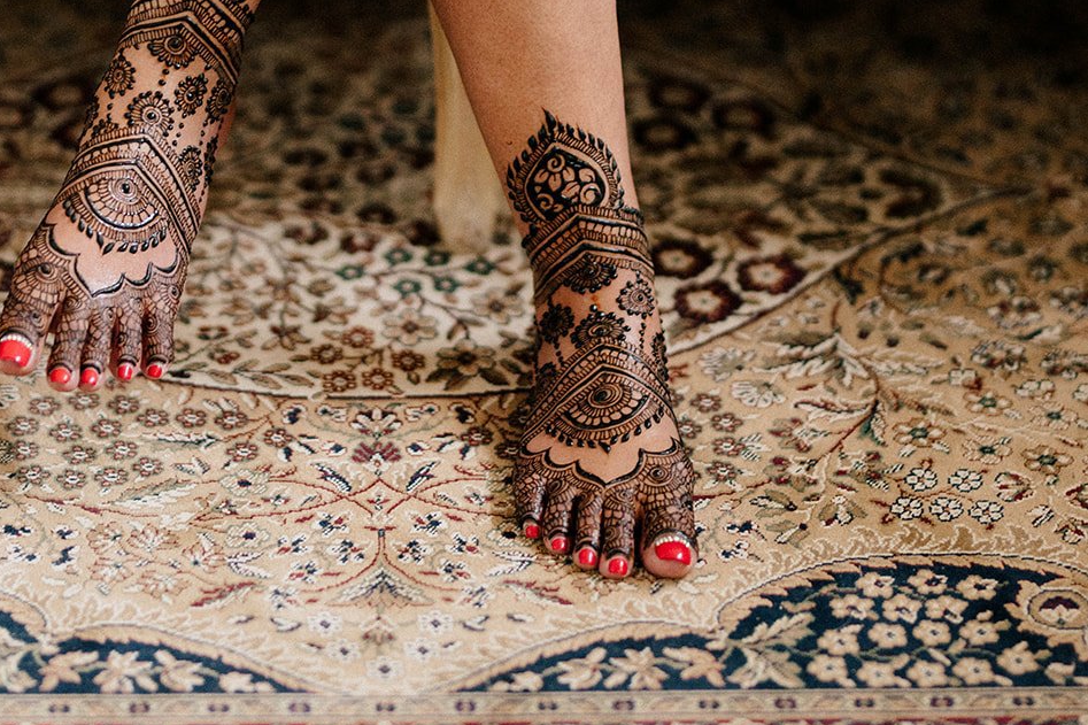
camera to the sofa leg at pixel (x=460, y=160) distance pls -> 1.23 metres
